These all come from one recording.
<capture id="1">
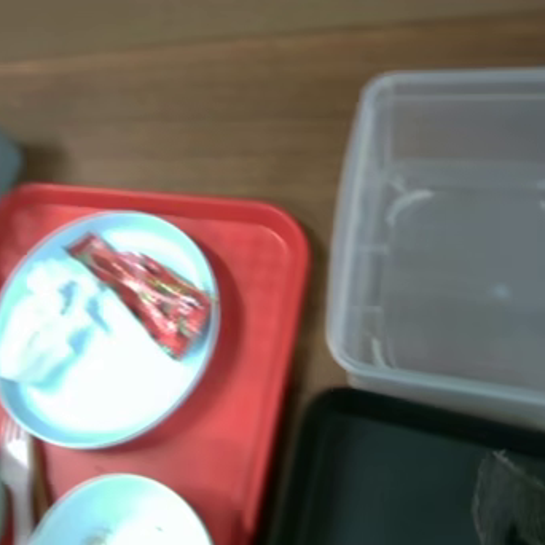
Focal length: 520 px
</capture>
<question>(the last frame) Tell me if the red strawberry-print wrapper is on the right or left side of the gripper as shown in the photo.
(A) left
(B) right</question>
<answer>(A)</answer>
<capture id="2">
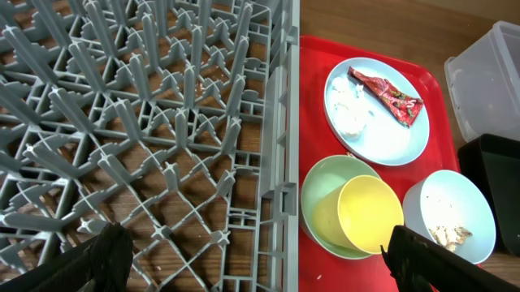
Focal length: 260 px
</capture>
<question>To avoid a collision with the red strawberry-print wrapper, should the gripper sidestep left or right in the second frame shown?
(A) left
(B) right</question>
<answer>(A)</answer>
